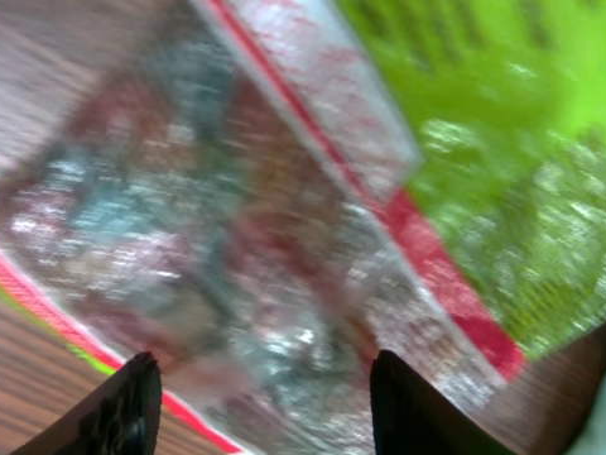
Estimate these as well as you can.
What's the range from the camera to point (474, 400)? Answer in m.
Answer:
roughly 0.15 m
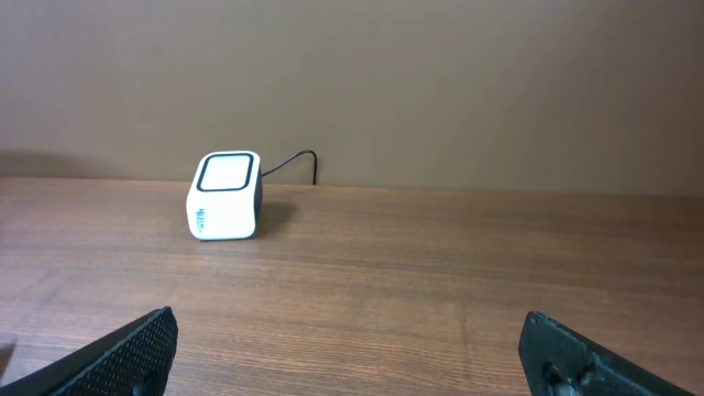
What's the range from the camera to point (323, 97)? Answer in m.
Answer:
roughly 0.58 m
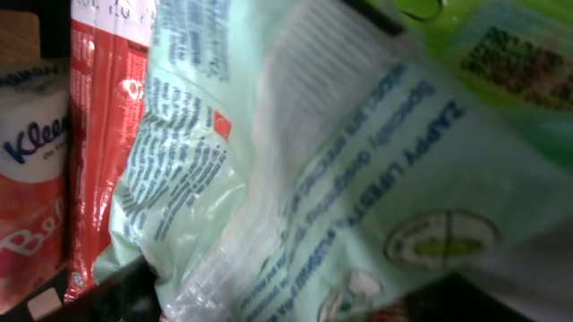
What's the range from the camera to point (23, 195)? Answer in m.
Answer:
roughly 0.08 m
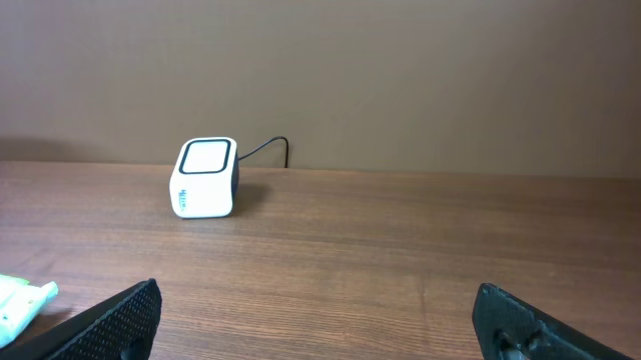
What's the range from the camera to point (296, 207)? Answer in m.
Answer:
roughly 0.51 m
